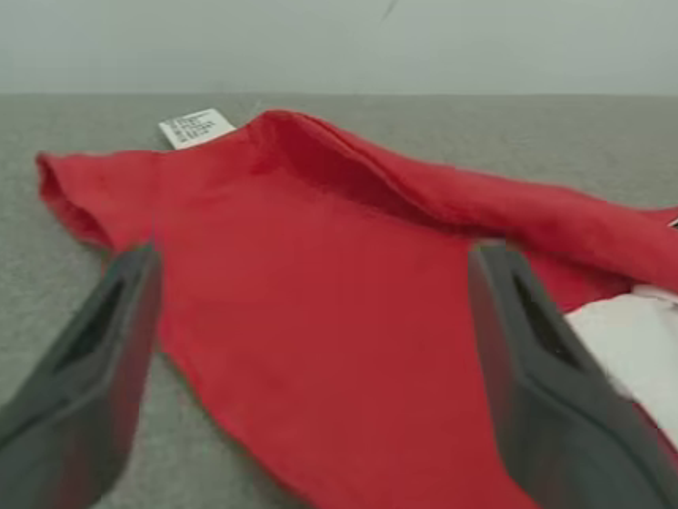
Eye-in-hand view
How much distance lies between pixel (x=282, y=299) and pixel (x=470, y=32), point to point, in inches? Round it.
around 16 in
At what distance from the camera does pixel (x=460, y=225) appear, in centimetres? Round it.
around 28 cm
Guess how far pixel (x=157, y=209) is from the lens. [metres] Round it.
around 0.26 m
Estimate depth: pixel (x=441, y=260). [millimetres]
around 266 mm
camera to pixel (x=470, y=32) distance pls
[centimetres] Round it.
around 57 cm
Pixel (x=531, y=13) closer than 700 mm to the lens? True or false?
true
